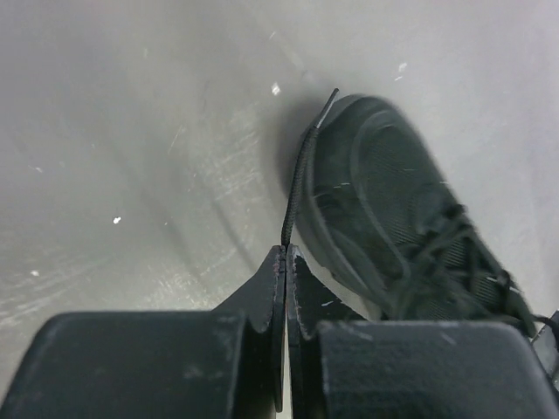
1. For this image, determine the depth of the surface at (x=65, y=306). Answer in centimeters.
17.9
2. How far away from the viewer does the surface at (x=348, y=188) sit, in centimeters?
18.6
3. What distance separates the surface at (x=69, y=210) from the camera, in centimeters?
17.4
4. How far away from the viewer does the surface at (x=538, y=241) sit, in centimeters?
39.4
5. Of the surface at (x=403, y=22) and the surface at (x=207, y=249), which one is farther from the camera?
surface at (x=403, y=22)
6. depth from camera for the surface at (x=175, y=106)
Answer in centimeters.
19.1
